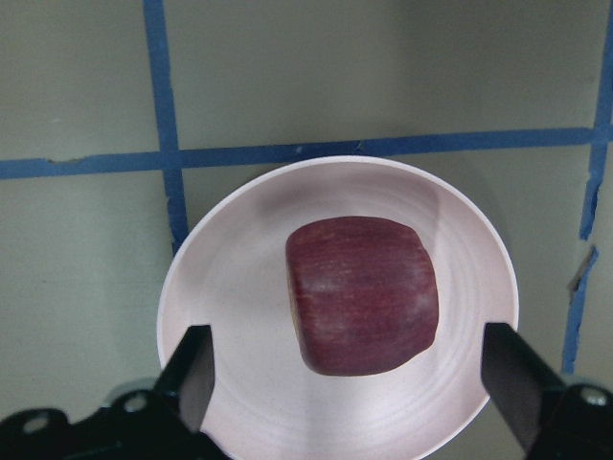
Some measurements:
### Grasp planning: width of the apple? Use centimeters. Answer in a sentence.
Edge to edge, the apple spans 6.3 cm.

